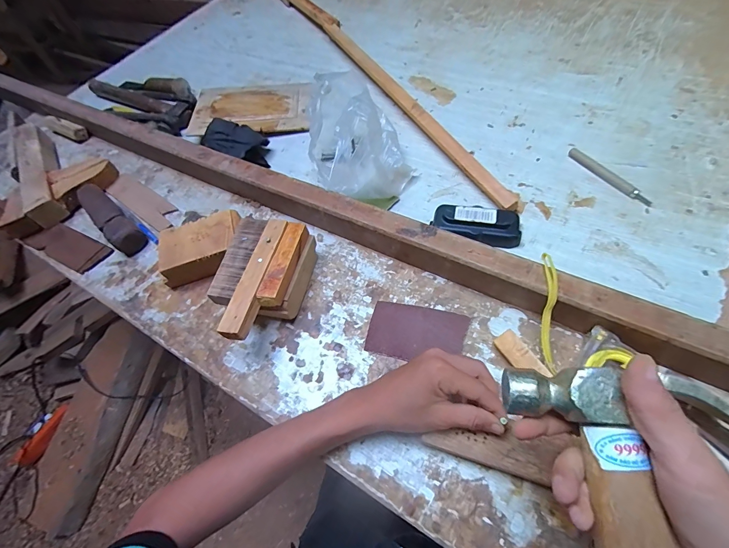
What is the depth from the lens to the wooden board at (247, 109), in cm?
62.9
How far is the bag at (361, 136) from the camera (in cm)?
47.2
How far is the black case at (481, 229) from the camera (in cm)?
42.7
